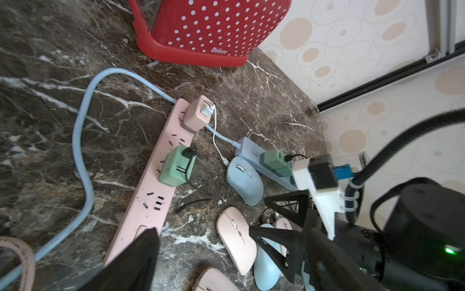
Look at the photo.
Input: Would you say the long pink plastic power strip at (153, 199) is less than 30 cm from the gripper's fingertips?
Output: Yes.
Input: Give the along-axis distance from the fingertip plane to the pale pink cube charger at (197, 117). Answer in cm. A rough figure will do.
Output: Around 16 cm.
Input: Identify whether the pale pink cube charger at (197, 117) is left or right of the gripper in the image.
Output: Left.
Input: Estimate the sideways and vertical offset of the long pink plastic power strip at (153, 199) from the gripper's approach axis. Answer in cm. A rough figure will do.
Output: Left: 10 cm, then down: 6 cm.
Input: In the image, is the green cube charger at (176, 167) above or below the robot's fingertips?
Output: Above.
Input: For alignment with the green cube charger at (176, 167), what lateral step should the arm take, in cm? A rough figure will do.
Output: Left: 6 cm.
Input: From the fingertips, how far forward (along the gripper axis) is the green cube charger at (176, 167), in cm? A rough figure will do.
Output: Around 9 cm.
